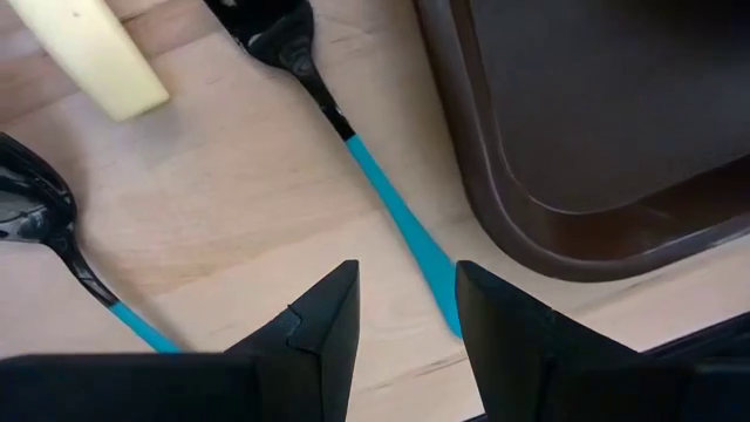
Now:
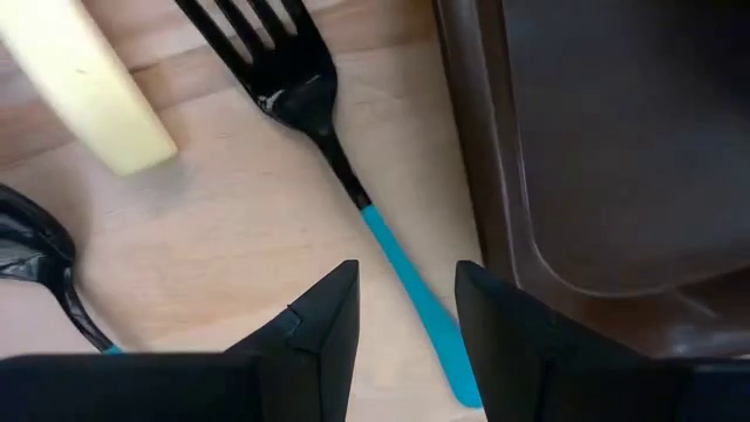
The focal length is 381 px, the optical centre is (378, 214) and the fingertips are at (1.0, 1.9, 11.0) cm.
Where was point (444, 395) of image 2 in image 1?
[438, 329]
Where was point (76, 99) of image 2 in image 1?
[73, 42]
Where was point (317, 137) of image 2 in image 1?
[301, 76]
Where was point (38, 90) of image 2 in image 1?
[38, 37]
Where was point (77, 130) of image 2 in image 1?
[74, 74]
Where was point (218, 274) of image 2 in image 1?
[217, 221]
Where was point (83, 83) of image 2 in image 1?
[79, 26]
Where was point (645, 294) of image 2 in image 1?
[615, 209]
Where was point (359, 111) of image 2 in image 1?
[335, 49]
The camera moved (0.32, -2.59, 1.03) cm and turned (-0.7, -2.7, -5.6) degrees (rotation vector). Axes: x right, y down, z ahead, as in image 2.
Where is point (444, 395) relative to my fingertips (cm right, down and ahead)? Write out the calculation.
In image 1: (438, 329)
Lens distortion: small
Without the rotation = (438, 329) rotated by (0.7, 2.7, 5.6) degrees = (445, 331)
Parallax in y = 331 - 395 = -64 px
Pixels from centre = 331 - 214 = 117 px
Depth = (focal length * move down - pixels from centre * move ahead) / parallax = (381 * (-2.59) - 117 * 1.03) / (-64) = (-986.79 - 120.51) / (-64) = -1107.3 / (-64) = 17.3 cm
Right of the camera = (x - centre x) * depth / focal length = (444 - 378) * 17.3 / 381 = 3.0 cm
Down from the camera = (y - centre y) * depth / focal length = (395 - 214) * 17.3 / 381 = 8.2 cm
From the fingertips = (right, down, depth) - fingertips = (3.0, 8.2, 17.3) - (1.0, 1.9, 11.0) = (2.0, 6.3, 6.3) cm
Would closing now pinch that exact spot? no
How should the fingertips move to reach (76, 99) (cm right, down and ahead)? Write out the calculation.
In image 1: (73, 42)
Lens distortion: small
Without the rotation = (73, 42) rotated by (0.7, 2.7, 5.6) degrees = (117, 15)
Parallax in y = 15 - 99 = -84 px
Pixels from centre = 15 - 214 = -199 px
Depth = (focal length * move down - pixels from centre * move ahead) / parallax = (381 * (-2.59) - (-199) * 1.03) / (-84) = (-986.79 - (-204.97)) / (-84) = -781.82 / (-84) = 9.3 cm
Right of the camera: about -7.5 cm
Down from the camera: about -2.9 cm
From the fingertips = (right, down, depth) - fingertips = (-7.5, -2.9, 9.3) - (1.0, 1.9, 11.0) = (-8.5, -4.8, -1.7) cm
Would closing now pinch that exact spot? no
